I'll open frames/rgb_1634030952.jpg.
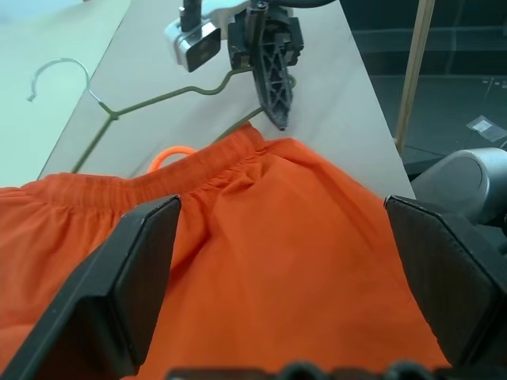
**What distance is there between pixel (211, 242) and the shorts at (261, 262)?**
45 millimetres.

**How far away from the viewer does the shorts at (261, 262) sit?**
229 millimetres.

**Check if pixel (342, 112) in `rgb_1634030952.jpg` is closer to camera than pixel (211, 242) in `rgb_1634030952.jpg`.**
Nope.

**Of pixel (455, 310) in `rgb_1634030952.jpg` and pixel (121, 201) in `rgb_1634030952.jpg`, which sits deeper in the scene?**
Pixel (121, 201) in `rgb_1634030952.jpg`.

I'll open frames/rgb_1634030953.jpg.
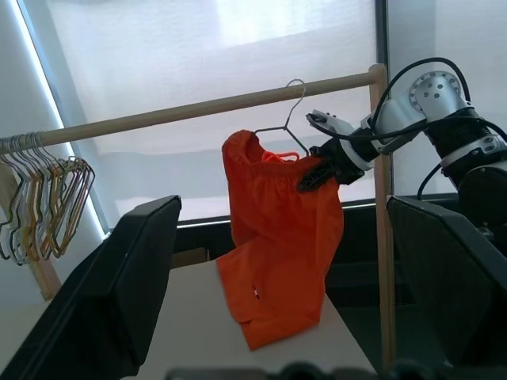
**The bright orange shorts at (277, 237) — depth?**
598 millimetres.

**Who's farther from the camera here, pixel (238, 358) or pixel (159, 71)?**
Pixel (159, 71).

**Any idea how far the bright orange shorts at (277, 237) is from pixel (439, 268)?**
525 millimetres.

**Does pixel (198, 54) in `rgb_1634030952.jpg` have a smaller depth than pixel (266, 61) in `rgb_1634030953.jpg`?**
Yep.

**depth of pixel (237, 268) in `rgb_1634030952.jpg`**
232 millimetres.

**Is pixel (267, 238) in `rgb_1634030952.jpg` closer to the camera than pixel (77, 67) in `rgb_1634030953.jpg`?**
Yep.

